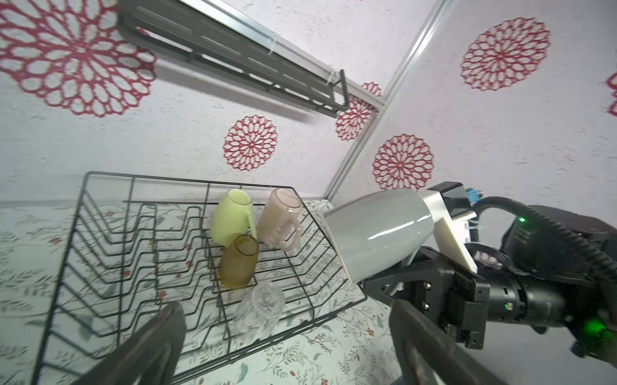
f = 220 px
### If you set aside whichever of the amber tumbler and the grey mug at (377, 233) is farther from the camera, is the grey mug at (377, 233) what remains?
yes

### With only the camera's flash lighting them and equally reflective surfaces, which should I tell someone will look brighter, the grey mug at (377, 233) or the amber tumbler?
the grey mug

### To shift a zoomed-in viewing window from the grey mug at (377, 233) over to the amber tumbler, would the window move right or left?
left

